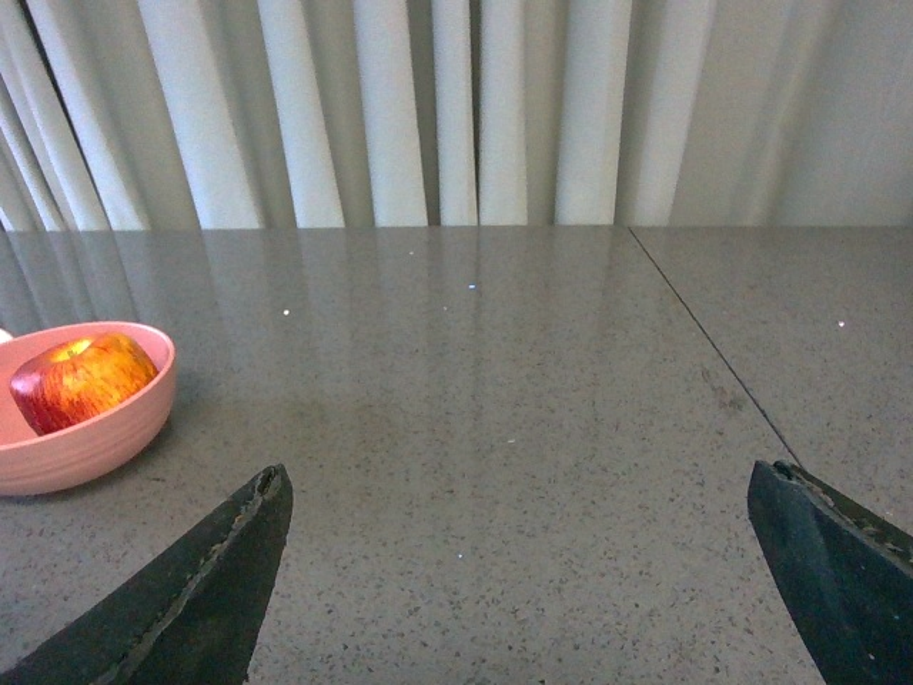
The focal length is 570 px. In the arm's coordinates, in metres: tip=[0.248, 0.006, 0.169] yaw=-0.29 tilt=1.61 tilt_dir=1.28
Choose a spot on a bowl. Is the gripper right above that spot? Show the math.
Bowl: pixel (86, 444)
Where the gripper would land: below the picture
Gap right in the picture ≈ -0.202 m
Gap up in the picture ≈ 0.155 m
Picture right, in the arm's axes = (cos(yaw), sin(yaw)) = (cos(-0.29), sin(-0.29)) = (0.958, -0.286)
Picture up, in the arm's axes = (-sin(yaw), cos(yaw)) = (0.286, 0.958)
Move = gap right * picture right + gap up * picture up = -0.202 * (0.958, -0.286) + 0.155 * (0.286, 0.958) = (-0.149, 0.206) m
New position = tip + move = (0.248, 0.006) + (-0.149, 0.206) = (0.099, 0.212) m
Length of the move = sqrt((-0.149)^2 + 0.206^2) = 0.254 m
Lined up (within 0.02 m)? 0.254 >= 0.02, so no
